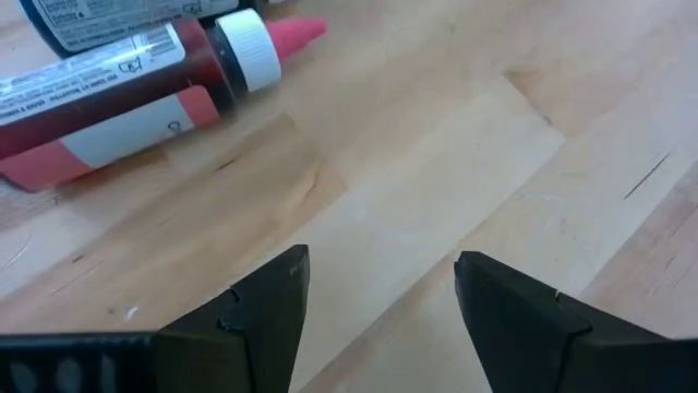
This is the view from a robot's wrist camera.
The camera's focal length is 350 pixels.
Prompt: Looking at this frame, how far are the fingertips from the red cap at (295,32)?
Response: 93 millimeters

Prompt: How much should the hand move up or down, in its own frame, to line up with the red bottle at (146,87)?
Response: up 51 millimeters

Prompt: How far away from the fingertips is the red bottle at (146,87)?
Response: 93 millimeters

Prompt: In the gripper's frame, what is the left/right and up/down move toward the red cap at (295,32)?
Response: left 32 millimeters; up 70 millimeters

